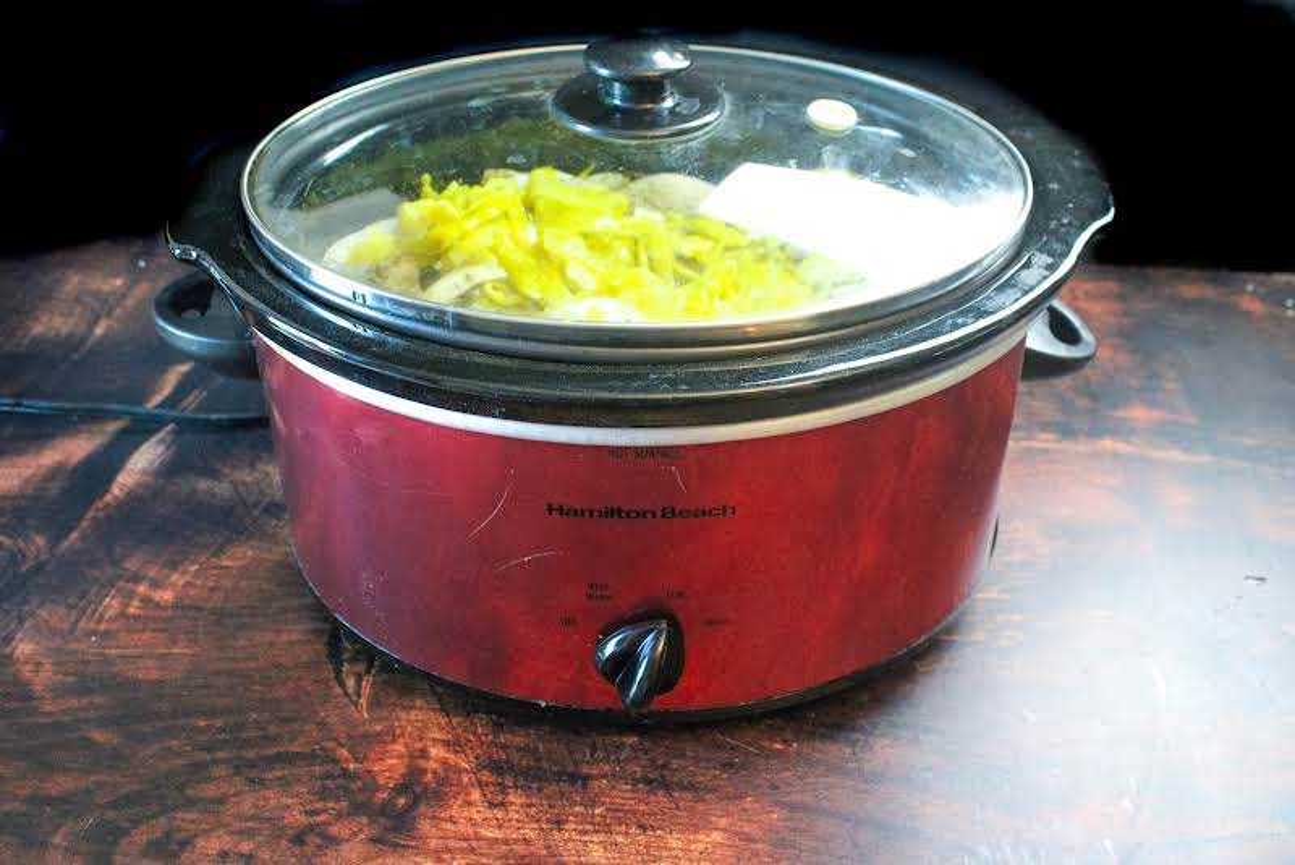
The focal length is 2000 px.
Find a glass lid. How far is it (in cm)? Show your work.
Location: (632, 195)
Endpoints: (243, 201), (1027, 195)
Apparent span = √((1027 − 243)² + (201 − 195)²) = 784 px
Actual span ≈ 33.6 cm
Depth = focal length × actual span ÷ apparent span = 2000 × 33.6 ÷ 784 = 85.7 cm
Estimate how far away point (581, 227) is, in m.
0.845
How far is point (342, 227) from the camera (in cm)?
84.0
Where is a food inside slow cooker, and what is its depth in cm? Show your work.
Location: (581, 250)
Endpoints: (339, 240), (858, 279)
Apparent span = √((858 − 339)² + (279 − 240)²) = 520 px
Actual span ≈ 21.5 cm
Depth = focal length × actual span ÷ apparent span = 2000 × 21.5 ÷ 520 = 82.7 cm
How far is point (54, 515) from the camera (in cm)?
99.5
